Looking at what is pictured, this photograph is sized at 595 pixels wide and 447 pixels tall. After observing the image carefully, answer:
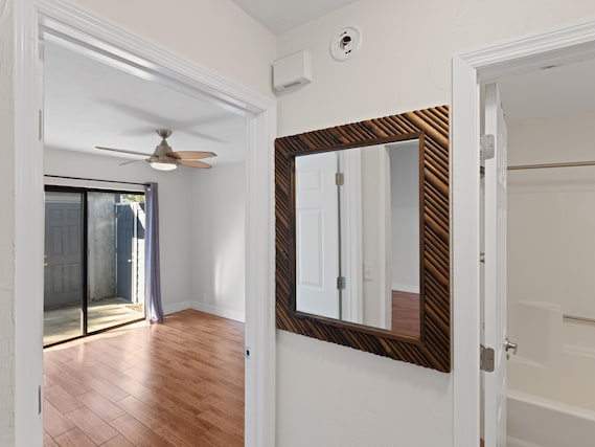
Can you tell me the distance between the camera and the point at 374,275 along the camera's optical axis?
134 centimetres

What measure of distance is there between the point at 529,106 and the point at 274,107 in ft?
6.58

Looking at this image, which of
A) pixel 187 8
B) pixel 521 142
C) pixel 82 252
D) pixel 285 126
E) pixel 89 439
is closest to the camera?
pixel 187 8

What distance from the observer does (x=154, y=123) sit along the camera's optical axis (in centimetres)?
293

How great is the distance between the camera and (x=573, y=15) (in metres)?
0.92

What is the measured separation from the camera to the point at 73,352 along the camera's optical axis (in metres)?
3.72

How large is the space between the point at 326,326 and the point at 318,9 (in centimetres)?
136

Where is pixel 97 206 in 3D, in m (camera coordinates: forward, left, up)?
(4.36, 2.80, 0.23)

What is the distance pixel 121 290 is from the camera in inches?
188

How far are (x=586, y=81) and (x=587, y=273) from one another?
4.92ft

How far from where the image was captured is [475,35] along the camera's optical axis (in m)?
1.06

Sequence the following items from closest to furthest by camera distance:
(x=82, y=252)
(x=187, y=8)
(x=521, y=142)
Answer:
(x=187, y=8)
(x=521, y=142)
(x=82, y=252)

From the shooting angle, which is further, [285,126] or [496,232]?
[285,126]

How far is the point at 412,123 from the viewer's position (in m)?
1.16

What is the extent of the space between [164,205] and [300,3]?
4.46 m

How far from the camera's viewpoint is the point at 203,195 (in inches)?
212

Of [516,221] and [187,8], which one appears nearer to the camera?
[187,8]

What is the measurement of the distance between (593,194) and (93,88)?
380 centimetres

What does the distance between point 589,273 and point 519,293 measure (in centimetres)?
50

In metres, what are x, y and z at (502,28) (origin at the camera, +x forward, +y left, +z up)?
(1.02, -0.66, 0.62)

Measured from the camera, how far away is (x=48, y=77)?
1.95 m

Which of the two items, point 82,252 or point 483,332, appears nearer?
point 483,332

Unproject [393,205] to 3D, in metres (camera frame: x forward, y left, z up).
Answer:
(1.27, -0.38, 0.07)
